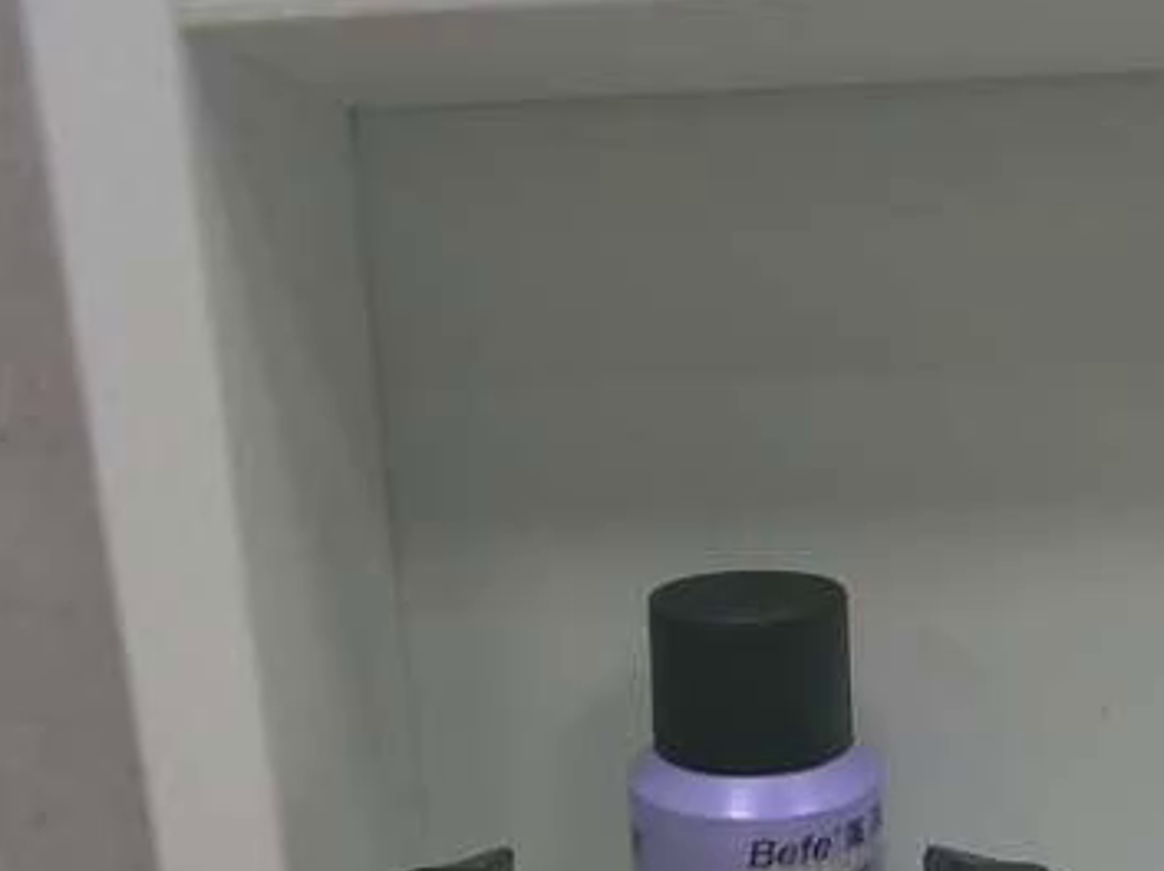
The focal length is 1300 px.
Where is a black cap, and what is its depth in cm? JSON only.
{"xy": [753, 648], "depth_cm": 20.1}
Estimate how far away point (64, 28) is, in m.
0.140
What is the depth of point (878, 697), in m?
0.259
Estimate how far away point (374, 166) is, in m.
0.234
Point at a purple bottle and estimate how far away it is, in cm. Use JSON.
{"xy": [753, 786], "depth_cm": 20.4}
